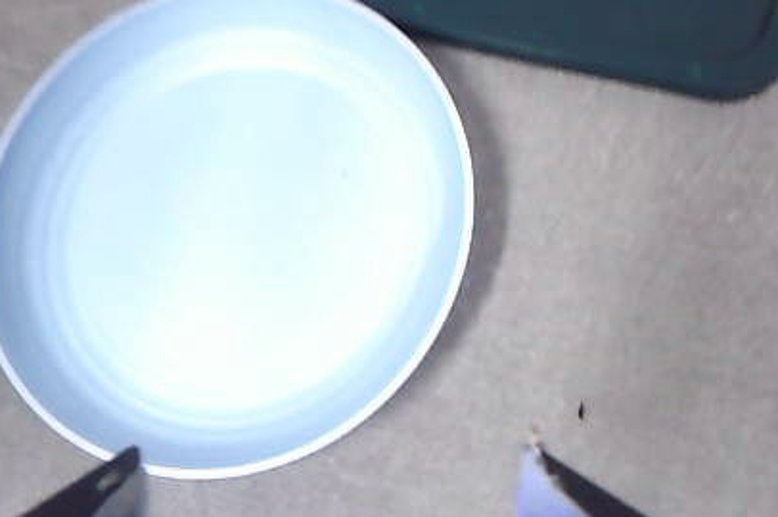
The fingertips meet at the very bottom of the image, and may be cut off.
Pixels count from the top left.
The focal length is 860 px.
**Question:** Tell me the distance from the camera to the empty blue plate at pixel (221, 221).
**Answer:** 359 mm

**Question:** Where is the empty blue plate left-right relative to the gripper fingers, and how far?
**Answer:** 47 mm left

